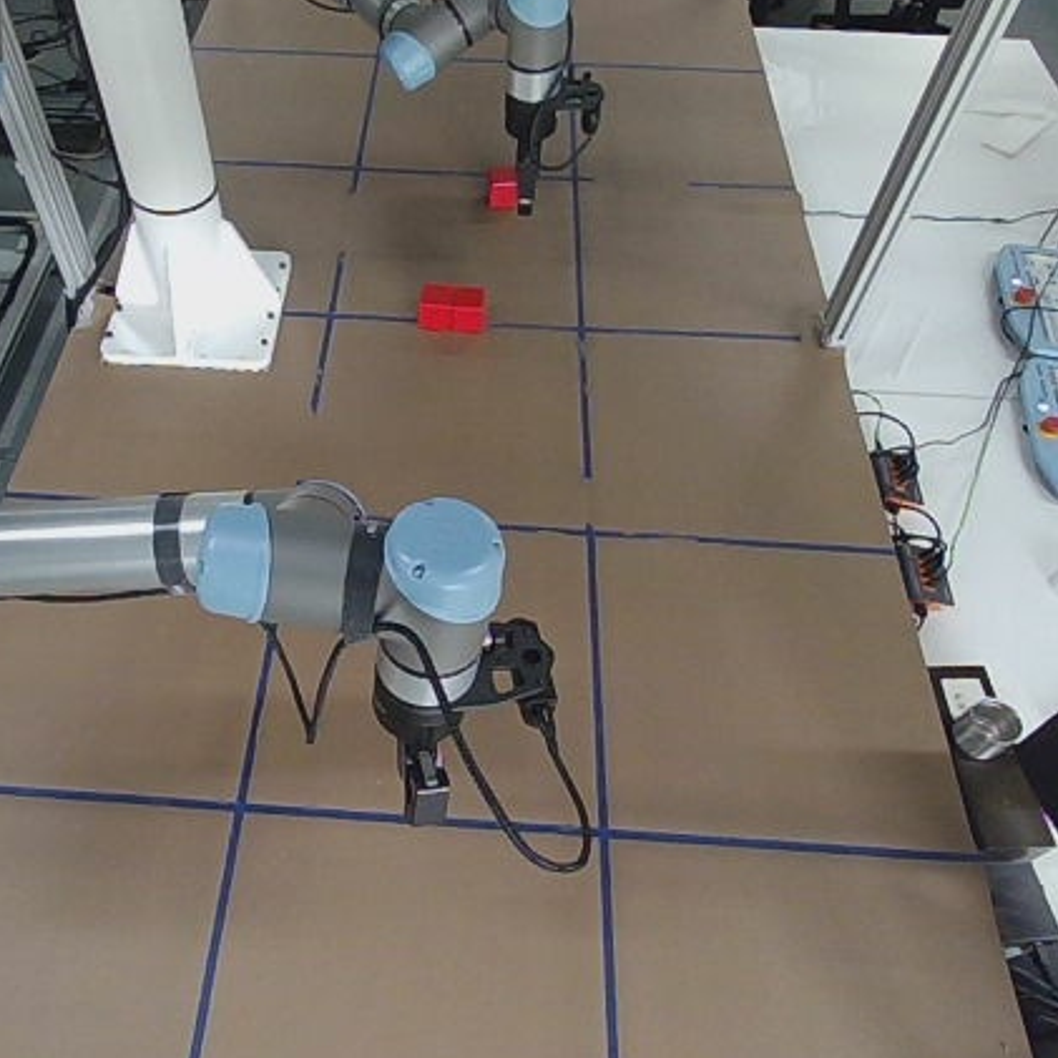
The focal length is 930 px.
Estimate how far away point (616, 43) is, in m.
1.97
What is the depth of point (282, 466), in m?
1.30
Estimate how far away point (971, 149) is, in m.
1.94
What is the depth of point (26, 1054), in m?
0.89
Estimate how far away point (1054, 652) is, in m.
1.26
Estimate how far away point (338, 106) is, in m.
1.84
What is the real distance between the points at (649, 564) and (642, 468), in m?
0.16
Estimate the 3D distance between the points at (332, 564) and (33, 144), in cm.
97.8
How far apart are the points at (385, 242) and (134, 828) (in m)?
1.04
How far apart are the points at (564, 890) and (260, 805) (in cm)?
34.0
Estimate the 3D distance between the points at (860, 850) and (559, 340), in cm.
83.4
